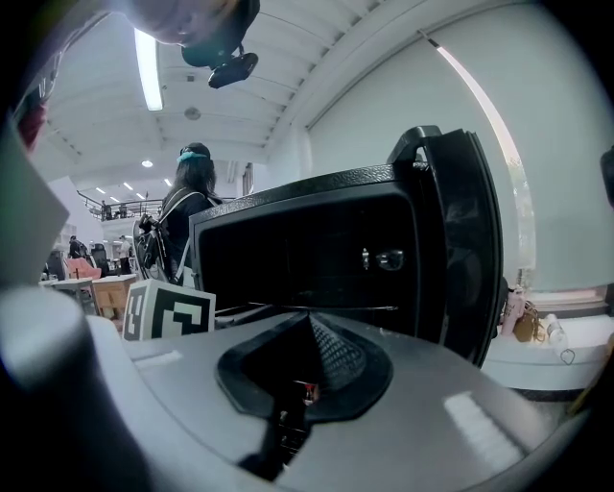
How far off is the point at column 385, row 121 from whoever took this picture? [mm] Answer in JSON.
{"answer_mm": 891}
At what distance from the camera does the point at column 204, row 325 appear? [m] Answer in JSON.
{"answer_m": 0.103}
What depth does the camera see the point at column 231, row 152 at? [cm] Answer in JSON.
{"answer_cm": 218.5}
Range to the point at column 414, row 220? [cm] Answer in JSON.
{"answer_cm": 12.3}
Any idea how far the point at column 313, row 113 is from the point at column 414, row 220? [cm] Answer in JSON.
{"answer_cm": 212.1}
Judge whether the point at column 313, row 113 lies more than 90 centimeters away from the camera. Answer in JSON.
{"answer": true}
